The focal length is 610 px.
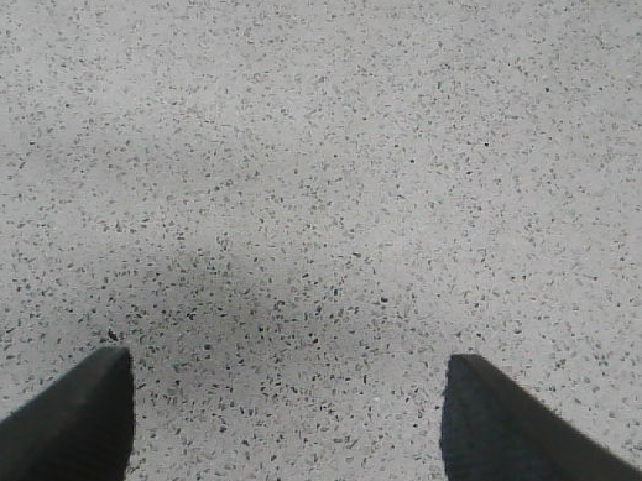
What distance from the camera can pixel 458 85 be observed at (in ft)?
1.081

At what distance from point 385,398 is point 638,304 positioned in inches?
5.09

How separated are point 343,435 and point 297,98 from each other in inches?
6.57

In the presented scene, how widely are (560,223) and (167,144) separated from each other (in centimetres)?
19.4

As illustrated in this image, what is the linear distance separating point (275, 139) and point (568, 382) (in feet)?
0.571

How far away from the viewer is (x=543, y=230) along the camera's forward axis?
301 millimetres

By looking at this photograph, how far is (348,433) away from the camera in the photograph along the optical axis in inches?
9.84

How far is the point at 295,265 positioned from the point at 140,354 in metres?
0.077

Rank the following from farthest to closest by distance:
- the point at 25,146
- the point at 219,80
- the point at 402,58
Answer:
the point at 402,58, the point at 219,80, the point at 25,146

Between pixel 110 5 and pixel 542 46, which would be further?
pixel 542 46

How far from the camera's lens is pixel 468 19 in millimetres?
349

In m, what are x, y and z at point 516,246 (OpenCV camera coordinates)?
(0.092, 0.003, 0.295)

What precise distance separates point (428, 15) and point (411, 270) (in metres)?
0.154

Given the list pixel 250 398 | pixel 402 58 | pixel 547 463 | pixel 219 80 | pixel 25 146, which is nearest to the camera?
pixel 547 463

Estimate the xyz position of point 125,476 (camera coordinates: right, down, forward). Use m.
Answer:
(-0.033, 0.040, 0.102)

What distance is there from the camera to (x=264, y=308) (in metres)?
0.266

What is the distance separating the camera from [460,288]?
282mm

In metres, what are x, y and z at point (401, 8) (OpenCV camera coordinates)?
(0.045, -0.130, 0.346)

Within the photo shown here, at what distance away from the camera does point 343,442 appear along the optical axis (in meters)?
0.248

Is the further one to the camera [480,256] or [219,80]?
[219,80]

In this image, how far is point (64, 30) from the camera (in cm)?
31.1

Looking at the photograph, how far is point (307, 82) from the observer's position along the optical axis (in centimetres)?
31.8
